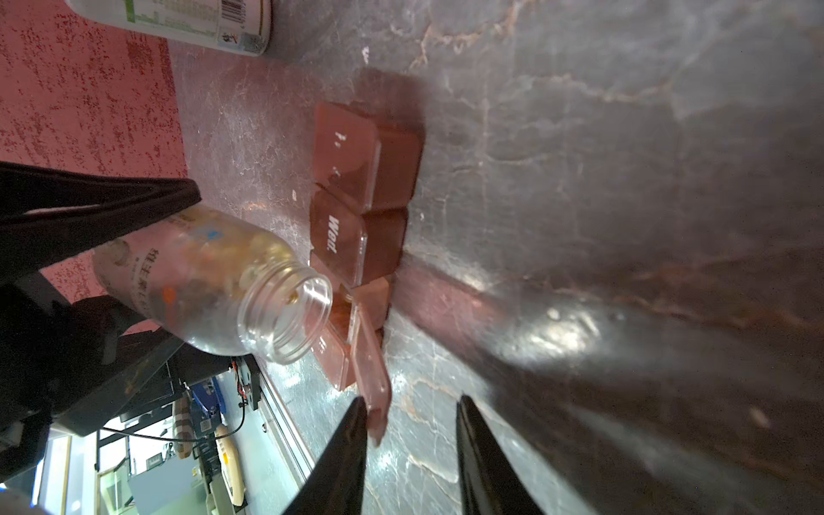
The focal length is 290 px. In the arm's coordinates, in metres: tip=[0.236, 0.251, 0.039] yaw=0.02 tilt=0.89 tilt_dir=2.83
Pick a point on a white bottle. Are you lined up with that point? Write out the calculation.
White bottle: at (227, 25)
Where the gripper would land if lowered vertically: (455, 381)
Error right in the picture ≈ -0.140 m
Error up in the picture ≈ 0.151 m
Picture right, in the arm's axes = (cos(yaw), sin(yaw)) = (cos(0.02), sin(0.02)) = (1.000, 0.020)
Picture up, in the arm's axes = (-sin(yaw), cos(yaw)) = (-0.020, 1.000)
Move = error right × picture right + error up × picture up = -0.140 × (1.000, 0.020) + 0.151 × (-0.020, 1.000) = (-0.143, 0.148) m
Goal = tip + move = (0.236, 0.251) + (-0.143, 0.148) = (0.093, 0.399) m
Distance to move = √((-0.143)² + 0.148²) = 0.206 m
Lined up (within 0.02 m)? 0.206 ≥ 0.02, so no
